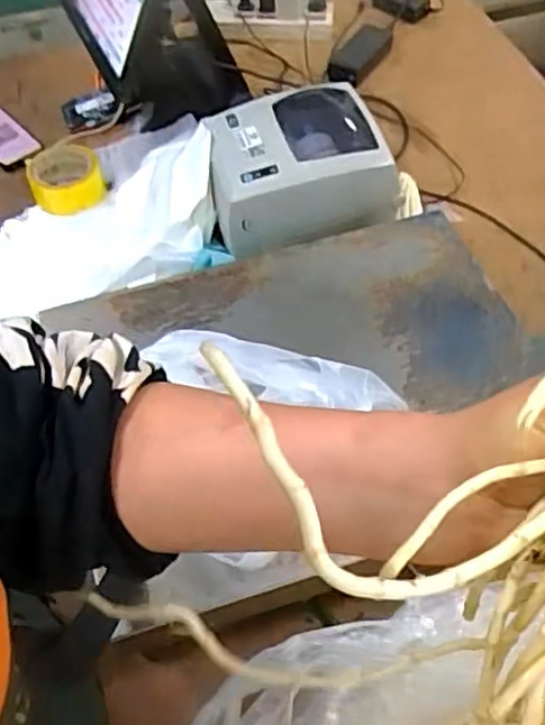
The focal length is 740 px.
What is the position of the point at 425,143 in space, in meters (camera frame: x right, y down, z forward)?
(0.240, -0.340, 1.210)

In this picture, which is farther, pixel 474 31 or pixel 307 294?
pixel 474 31

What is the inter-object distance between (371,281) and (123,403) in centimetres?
51.4

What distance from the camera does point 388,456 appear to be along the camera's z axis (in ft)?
1.05

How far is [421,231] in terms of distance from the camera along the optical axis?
0.88 metres

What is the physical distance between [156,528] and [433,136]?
3.423 feet

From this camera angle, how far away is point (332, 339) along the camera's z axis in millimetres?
798

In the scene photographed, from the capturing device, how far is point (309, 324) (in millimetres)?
816

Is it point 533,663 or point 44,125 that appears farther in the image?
point 44,125

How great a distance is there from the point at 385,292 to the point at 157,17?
52.7 centimetres

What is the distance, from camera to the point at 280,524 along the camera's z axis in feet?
1.13

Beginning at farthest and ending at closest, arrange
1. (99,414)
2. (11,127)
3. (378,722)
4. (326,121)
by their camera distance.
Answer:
(11,127) > (326,121) > (378,722) > (99,414)

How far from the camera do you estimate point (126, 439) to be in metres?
0.37

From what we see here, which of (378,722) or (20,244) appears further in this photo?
(20,244)

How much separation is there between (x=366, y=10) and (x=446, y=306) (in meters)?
0.78

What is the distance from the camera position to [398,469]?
0.32 m

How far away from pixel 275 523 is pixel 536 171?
3.460ft

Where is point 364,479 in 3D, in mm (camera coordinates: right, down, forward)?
(41, 53, 326)

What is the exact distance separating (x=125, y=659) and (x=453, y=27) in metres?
1.19

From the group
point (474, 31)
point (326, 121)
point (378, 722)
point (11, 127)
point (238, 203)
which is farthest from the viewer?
point (474, 31)

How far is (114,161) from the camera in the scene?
1161mm

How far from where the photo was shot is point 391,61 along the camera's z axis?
130.7 centimetres

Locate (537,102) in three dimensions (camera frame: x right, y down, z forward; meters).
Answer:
(0.430, -0.416, 1.257)
